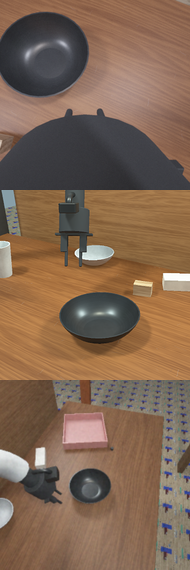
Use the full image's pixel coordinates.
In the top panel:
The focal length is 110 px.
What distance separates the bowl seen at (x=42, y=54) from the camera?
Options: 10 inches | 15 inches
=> 10 inches
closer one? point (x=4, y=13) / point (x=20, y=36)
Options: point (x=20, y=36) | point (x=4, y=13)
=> point (x=20, y=36)
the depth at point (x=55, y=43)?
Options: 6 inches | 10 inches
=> 10 inches
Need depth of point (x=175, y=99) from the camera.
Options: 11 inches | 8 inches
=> 11 inches
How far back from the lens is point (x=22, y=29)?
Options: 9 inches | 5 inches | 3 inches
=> 9 inches
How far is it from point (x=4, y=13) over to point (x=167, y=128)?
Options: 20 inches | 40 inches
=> 20 inches
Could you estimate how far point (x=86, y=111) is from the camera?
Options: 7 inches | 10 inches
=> 10 inches
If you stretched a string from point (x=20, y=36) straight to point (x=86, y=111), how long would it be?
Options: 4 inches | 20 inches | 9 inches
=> 9 inches
